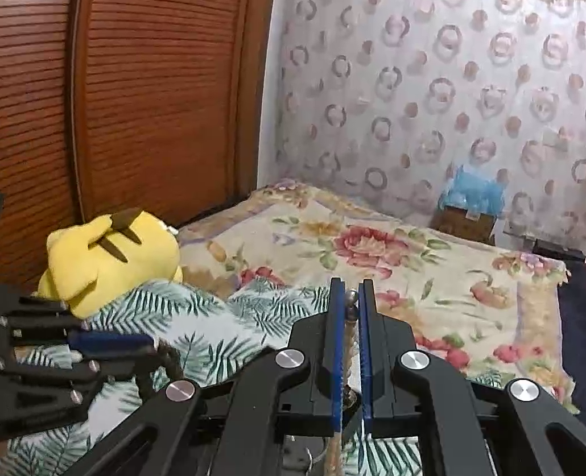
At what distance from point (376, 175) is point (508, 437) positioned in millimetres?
2192

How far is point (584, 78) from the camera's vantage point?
4.124 ft

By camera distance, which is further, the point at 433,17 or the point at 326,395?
the point at 433,17

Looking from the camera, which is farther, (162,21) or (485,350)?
(162,21)

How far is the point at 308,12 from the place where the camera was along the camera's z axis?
1.930m

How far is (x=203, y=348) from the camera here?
0.443m

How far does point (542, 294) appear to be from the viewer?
3.209 feet

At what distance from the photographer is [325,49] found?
1.984 meters

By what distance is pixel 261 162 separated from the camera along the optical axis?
8.227ft

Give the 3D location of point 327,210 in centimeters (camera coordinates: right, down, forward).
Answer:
(14.4, -11.4, 146.5)

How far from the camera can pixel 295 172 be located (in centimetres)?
244.3

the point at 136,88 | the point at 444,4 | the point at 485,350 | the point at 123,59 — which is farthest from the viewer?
the point at 444,4

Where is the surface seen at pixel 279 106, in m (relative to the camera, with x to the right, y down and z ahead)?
(-0.111, -0.902, 2.303)

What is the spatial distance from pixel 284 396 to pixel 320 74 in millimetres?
2268

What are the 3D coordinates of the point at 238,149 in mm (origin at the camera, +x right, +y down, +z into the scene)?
(-246, -377, 1487)

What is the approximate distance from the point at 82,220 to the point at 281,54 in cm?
177.4

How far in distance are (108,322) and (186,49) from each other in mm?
954

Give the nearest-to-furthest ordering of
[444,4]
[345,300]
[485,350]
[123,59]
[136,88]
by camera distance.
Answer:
[345,300]
[485,350]
[123,59]
[136,88]
[444,4]

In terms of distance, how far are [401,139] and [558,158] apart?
96.3 cm

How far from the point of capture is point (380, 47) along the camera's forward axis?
71.45 inches

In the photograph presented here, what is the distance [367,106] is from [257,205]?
1.062 meters

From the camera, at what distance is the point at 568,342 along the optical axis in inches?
29.90

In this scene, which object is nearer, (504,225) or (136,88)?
(136,88)
